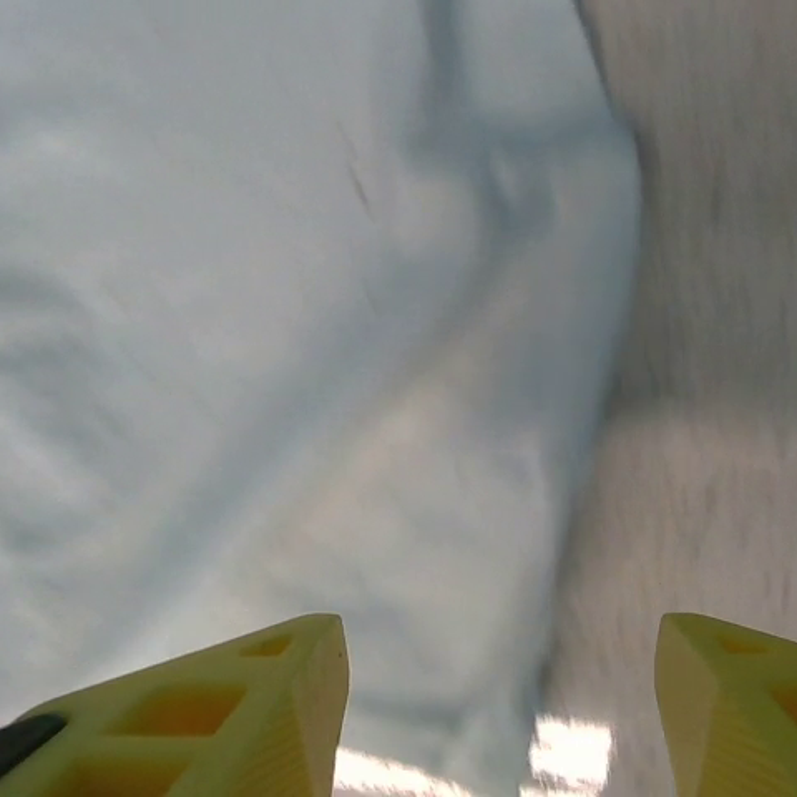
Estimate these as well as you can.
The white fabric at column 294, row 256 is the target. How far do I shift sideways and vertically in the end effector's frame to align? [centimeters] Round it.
6cm to the left / 3cm up
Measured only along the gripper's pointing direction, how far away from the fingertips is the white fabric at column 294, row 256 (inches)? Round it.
Roughly 5in
